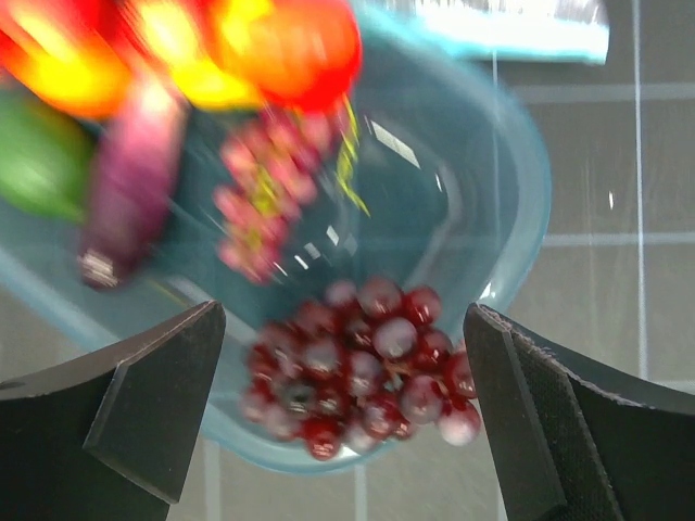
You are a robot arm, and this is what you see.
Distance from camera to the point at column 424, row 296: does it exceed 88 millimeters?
yep

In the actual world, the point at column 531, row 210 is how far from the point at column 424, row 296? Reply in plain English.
I get 81 millimeters.

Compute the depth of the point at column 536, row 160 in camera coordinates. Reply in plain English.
The camera is 233 millimeters from the point at column 536, row 160.

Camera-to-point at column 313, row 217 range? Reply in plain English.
Approximately 306 millimeters.

